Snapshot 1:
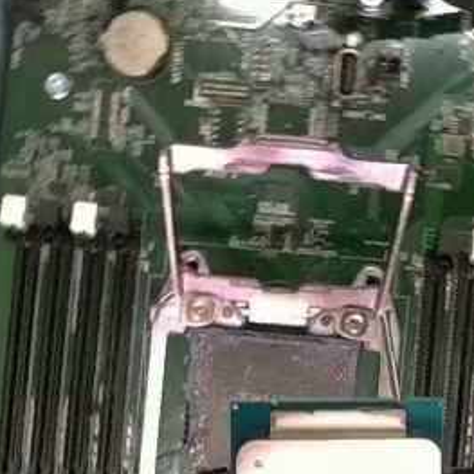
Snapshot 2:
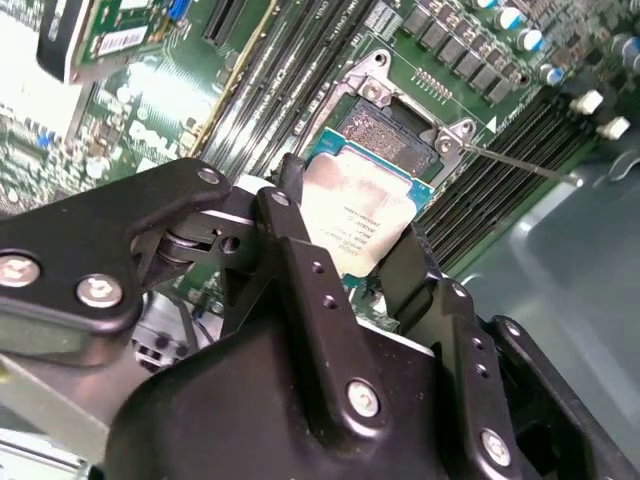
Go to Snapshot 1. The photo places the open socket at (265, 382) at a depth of 8.6 inches.
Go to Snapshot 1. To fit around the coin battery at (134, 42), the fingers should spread 0.8 inches.
